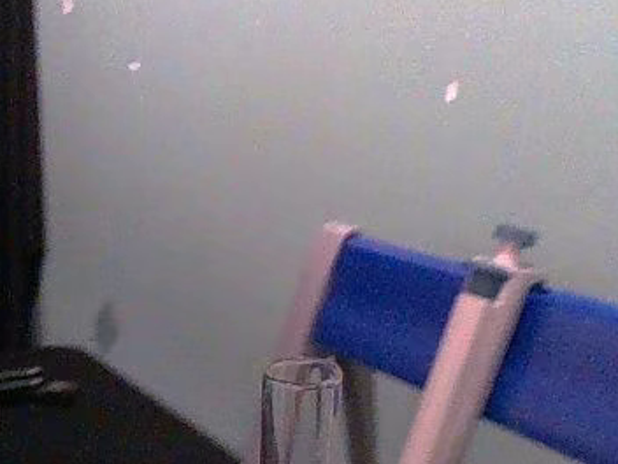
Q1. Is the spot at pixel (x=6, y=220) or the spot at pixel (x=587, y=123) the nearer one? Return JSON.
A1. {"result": "spot at pixel (x=587, y=123)"}

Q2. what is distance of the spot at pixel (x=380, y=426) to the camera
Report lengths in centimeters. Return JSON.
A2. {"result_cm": 53.0}

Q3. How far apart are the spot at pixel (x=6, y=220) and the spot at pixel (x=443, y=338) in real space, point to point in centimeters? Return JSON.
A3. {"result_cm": 77.6}

